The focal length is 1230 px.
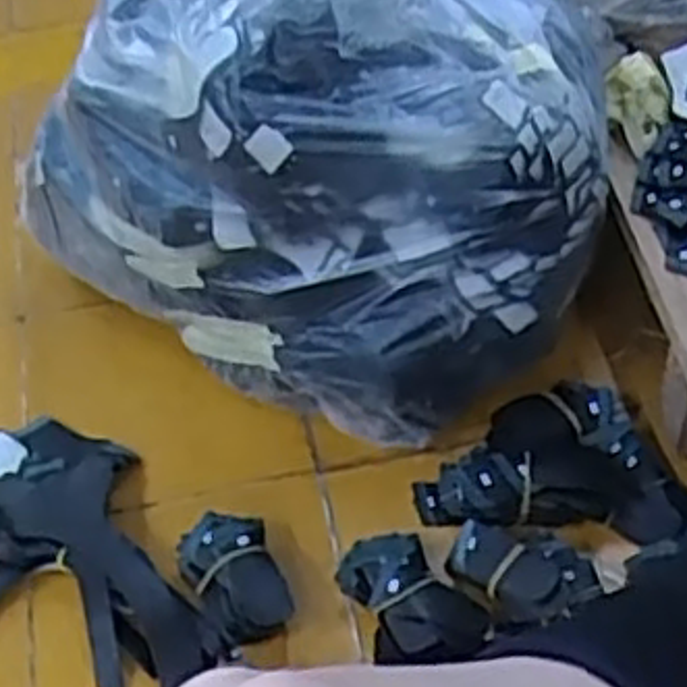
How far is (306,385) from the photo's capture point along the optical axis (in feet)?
2.726

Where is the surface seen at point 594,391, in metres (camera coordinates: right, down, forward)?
(0.174, 0.033, 0.852)

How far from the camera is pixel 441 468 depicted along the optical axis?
2.718ft

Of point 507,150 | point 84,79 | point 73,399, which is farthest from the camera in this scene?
point 73,399

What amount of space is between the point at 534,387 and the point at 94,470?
311mm

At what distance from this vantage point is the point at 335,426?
2.841ft

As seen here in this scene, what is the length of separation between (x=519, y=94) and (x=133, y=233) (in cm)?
26.4

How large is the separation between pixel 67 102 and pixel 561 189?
0.328 metres

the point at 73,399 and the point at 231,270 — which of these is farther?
the point at 73,399

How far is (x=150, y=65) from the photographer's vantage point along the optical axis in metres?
0.776

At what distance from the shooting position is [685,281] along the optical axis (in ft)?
2.593

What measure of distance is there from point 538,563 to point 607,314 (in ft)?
0.695

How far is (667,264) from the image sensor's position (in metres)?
0.802

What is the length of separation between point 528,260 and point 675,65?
0.722 ft

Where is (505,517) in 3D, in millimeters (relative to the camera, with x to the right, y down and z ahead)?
(104, 111, 790)

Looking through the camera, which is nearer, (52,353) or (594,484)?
(594,484)

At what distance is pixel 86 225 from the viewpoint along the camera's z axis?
857 mm

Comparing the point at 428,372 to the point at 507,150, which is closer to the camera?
the point at 507,150

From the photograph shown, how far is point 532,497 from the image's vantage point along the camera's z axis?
79.3cm

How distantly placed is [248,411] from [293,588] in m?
0.142

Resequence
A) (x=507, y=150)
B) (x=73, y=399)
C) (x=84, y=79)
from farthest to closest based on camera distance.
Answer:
(x=73, y=399)
(x=84, y=79)
(x=507, y=150)

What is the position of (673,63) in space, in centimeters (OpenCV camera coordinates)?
(23.7, -20.1, 88.0)

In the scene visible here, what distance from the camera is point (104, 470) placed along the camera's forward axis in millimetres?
835
